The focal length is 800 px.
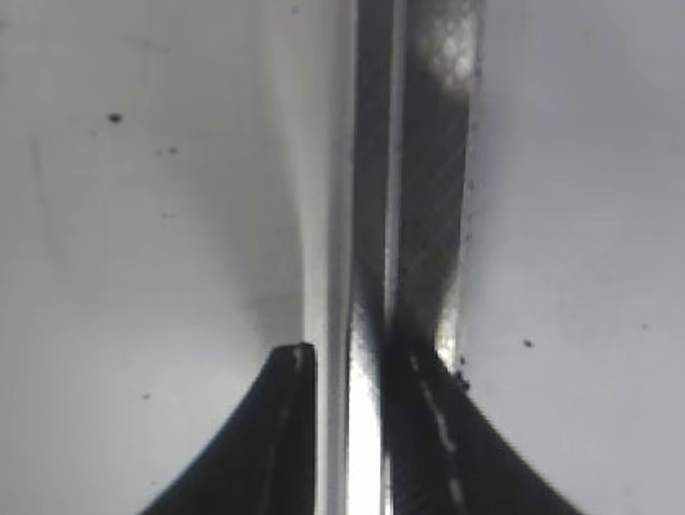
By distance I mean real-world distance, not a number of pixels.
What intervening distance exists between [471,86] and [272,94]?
2.5 centimetres

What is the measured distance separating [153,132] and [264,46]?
1.9 centimetres

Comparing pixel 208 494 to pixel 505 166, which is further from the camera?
pixel 505 166

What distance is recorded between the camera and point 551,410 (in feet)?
0.404

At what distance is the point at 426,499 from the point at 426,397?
1.5 centimetres

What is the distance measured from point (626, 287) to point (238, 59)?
62mm

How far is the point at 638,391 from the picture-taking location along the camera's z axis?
0.123m

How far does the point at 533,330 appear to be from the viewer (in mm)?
116

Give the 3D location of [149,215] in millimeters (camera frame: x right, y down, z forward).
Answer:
(-26, -6, 108)

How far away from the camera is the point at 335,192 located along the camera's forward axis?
0.108 m

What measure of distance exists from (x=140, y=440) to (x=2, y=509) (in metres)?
0.024

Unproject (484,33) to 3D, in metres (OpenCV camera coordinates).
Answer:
(0.018, -0.028, 0.099)

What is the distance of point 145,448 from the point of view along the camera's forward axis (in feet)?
0.404

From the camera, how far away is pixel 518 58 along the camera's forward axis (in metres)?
0.100

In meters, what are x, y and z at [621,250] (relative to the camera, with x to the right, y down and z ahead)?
(0.038, -0.001, 0.112)

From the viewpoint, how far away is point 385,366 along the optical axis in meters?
0.117

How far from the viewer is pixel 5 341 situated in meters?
0.114

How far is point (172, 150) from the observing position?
0.106 metres

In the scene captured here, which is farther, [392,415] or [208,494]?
[392,415]

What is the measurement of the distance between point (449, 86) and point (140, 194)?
1.70 inches
